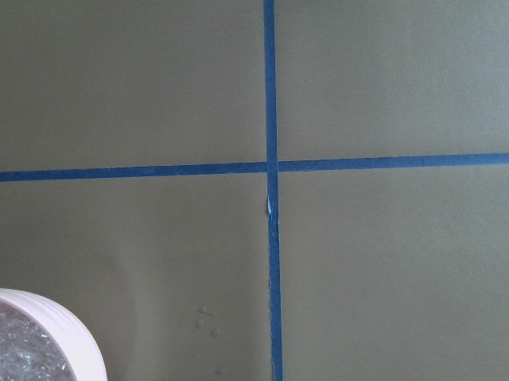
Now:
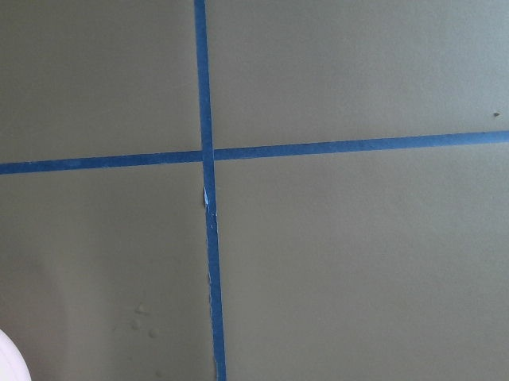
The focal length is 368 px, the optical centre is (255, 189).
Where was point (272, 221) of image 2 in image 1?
[332, 232]
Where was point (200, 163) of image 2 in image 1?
[265, 173]
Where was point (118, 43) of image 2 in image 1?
[193, 60]
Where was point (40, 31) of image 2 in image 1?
[123, 49]
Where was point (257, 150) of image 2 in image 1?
[319, 163]
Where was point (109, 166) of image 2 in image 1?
[180, 174]
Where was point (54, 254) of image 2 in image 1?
[127, 253]
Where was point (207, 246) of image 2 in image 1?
[269, 253]
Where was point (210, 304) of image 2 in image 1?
[270, 308]
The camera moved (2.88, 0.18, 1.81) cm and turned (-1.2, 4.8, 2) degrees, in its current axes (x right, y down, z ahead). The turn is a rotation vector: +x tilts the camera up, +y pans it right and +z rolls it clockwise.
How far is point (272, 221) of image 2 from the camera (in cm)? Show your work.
Match in image 1: (332, 232)
Lens distortion: small
Corrected for the turn = (332, 232) rotated by (1.2, -4.8, -2) degrees = (301, 222)
Parallax in x = 301 − 272 = 29 px
Pixels from centre = 301 − 255 = 46 px
Depth = (focal length × move right − pixels from centre × move ahead) ÷ parallax = (368 × 2.88 − 46 × 1.81) ÷ 29 = (1059.84 − 83.26) ÷ 29 = 976.58 ÷ 29 = 33.7 cm
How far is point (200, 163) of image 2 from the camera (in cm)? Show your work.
Match in image 1: (265, 173)
Lens distortion: small
Corrected for the turn = (265, 173) rotated by (1.2, -4.8, -2) degrees = (233, 165)
Parallax in x = 233 − 200 = 33 px
Pixels from centre = 233 − 255 = -22 px
Depth = (focal length × move right − pixels from centre × move ahead) ÷ parallax = (368 × 2.88 − (-22) × 1.81) ÷ 33 = (1059.84 − (-39.82)) ÷ 33 = 1099.66 ÷ 33 = 33.3 cm
